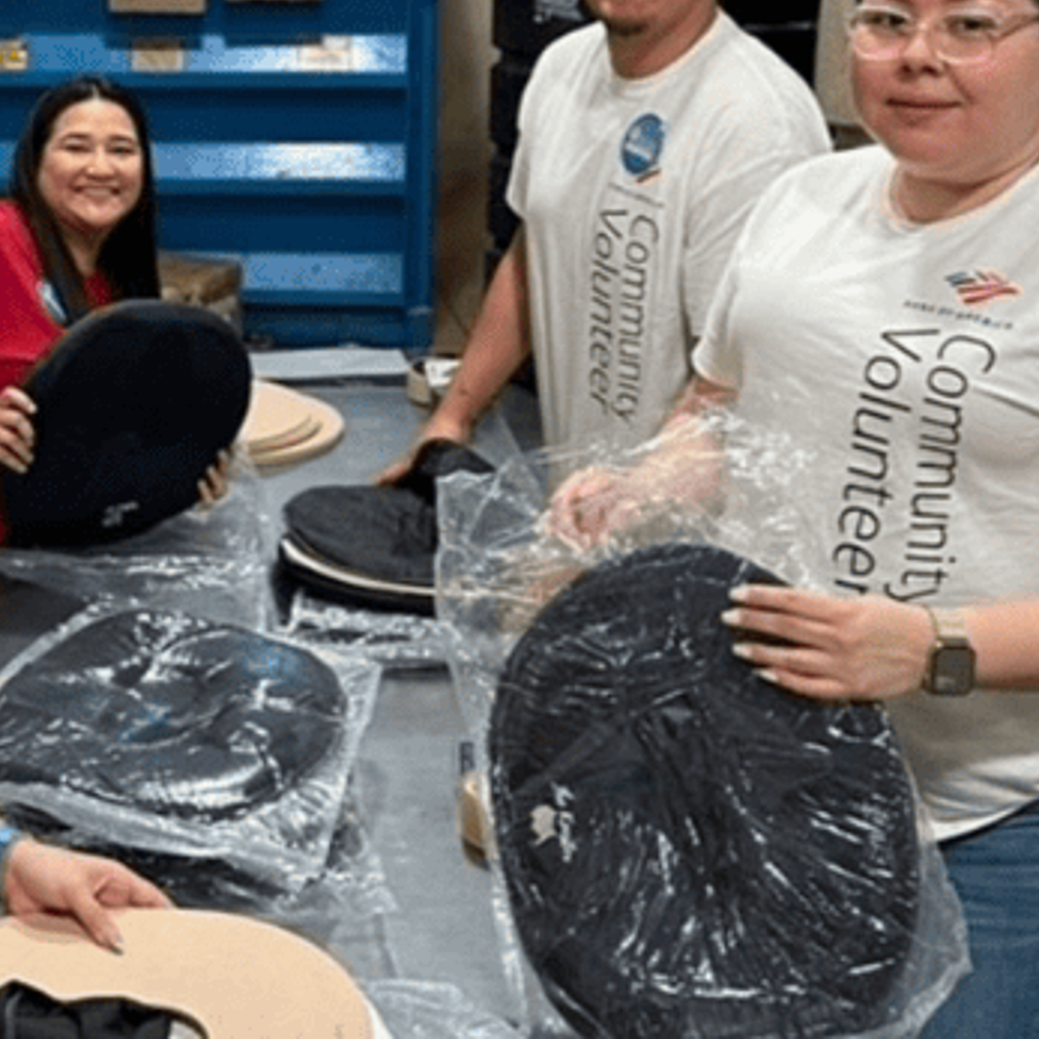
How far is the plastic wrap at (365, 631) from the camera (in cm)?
207.6
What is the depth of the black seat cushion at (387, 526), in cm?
221.5
